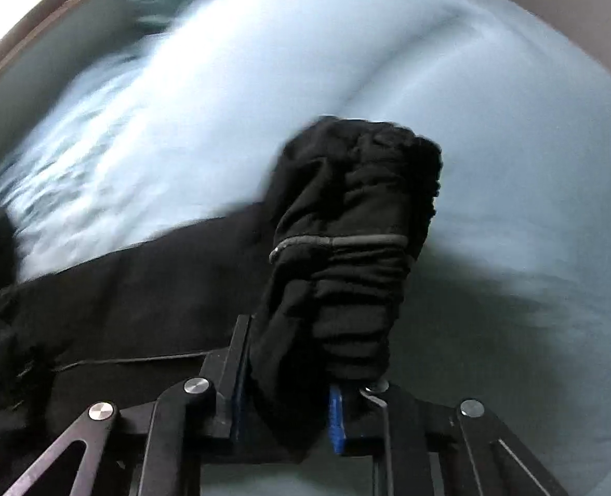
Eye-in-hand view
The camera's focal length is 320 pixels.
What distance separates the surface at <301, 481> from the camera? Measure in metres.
0.175 metres
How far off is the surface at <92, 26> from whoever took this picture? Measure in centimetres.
47.8 centimetres
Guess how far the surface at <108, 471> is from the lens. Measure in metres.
0.049 metres
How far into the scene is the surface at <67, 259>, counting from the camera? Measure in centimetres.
33.9 centimetres
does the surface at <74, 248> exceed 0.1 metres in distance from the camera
yes
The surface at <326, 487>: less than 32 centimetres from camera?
yes
